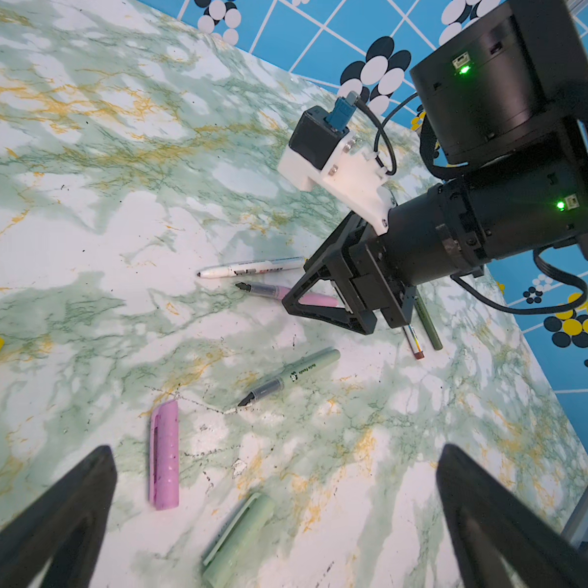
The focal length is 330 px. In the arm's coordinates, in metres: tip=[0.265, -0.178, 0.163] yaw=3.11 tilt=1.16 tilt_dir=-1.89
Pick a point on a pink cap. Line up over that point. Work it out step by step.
Pink cap: at (164, 453)
Where the gripper would land: (134, 492)
Error right in the image ≈ 0.011 m
Error up in the image ≈ 0.018 m
Image right, in the arm's axes = (cos(yaw), sin(yaw)) = (cos(3.11), sin(3.11)) = (-1.000, 0.032)
Image up, in the arm's axes = (-sin(yaw), cos(yaw)) = (-0.032, -1.000)
Move = error right · image right + error up · image up = 0.011 · (-1.000, 0.032) + 0.018 · (-0.032, -1.000) = (-0.012, -0.018) m
Goal = tip + move = (0.265, -0.178) + (-0.012, -0.018) = (0.253, -0.196) m
Length of the move = √((-0.012)² + (-0.018)²) = 0.022 m
Lined up to begin with (within 0.02 m)? 0.022 ≥ 0.02, so no
